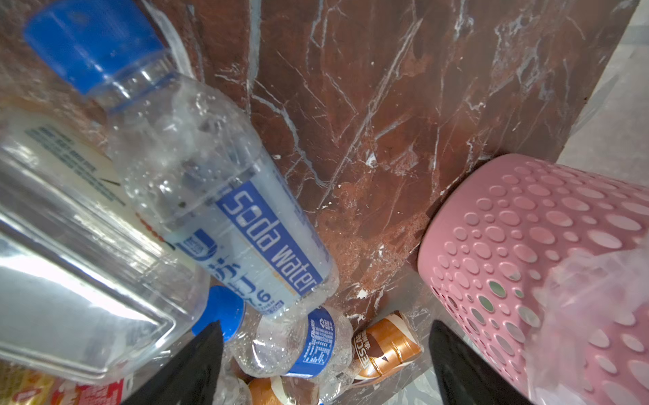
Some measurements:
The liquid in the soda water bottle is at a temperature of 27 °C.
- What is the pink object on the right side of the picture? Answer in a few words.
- A basket with holes
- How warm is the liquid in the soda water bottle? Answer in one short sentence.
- The liquid in the soda water bottle is at 27 °C.
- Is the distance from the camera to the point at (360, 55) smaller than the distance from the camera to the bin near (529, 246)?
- Yes.
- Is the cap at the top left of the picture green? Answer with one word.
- No
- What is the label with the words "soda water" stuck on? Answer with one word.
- Bottle
